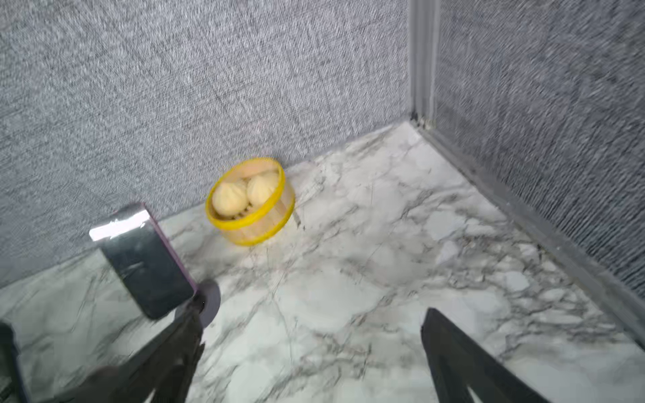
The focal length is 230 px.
my fingertips and the black phone at (131, 239): how far apart? (in cm)
Answer: I'd put it at 31.7 centimetres.
